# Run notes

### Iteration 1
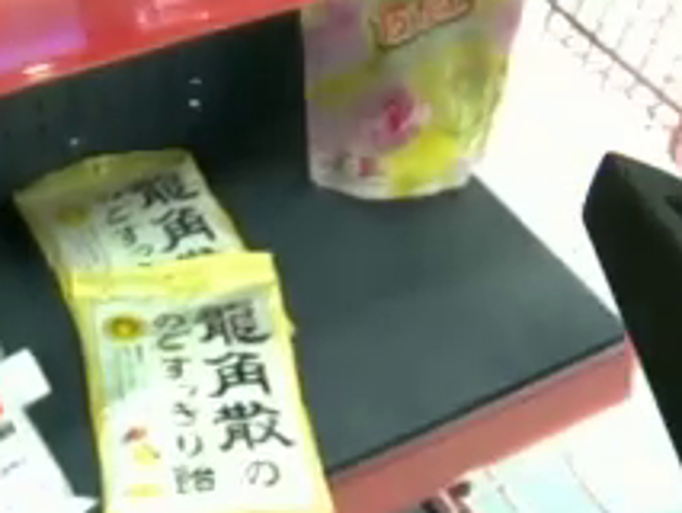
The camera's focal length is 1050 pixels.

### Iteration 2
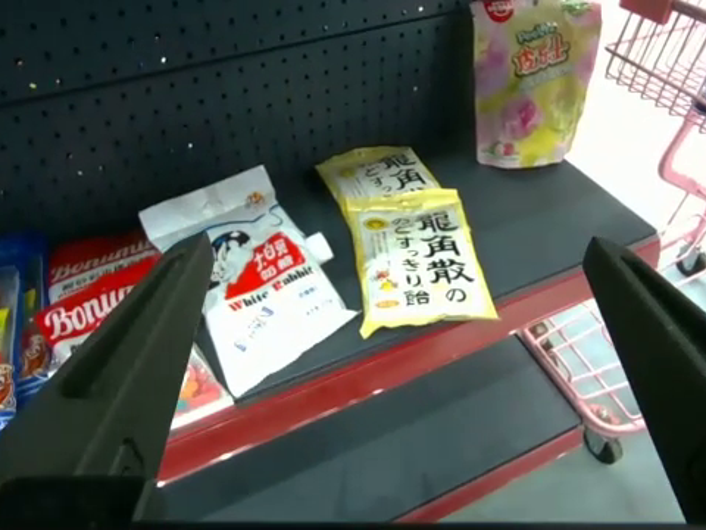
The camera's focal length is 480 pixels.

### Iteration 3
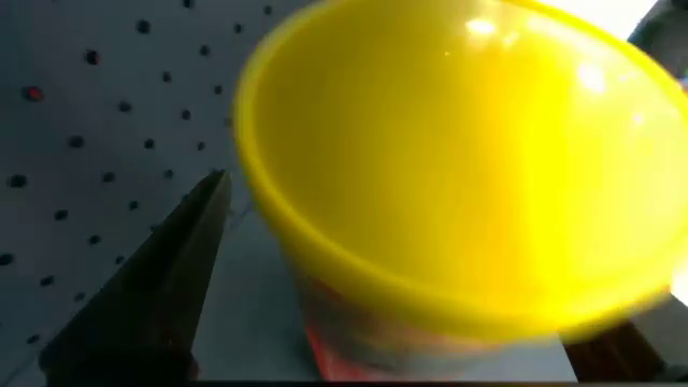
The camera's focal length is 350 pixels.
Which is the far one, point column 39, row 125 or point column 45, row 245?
Point column 45, row 245.
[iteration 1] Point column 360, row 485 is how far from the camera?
63.7 centimetres.
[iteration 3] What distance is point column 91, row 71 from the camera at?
14.2 centimetres.
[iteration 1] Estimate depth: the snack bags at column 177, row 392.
61.6 centimetres.
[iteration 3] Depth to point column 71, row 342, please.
6.6 centimetres.
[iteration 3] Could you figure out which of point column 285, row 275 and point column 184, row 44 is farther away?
Point column 285, row 275.
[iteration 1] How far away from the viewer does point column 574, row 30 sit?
76.4 centimetres.
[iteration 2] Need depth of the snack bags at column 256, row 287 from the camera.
45.7 centimetres.
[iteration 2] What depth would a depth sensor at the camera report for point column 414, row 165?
61.1 centimetres.
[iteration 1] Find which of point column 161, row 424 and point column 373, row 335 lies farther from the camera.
Point column 373, row 335.
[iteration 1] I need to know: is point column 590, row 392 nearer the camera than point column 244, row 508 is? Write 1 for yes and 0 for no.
0
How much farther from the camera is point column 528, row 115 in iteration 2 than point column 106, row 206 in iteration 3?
42.2 centimetres.
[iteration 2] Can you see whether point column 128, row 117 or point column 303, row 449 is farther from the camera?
Point column 303, row 449.
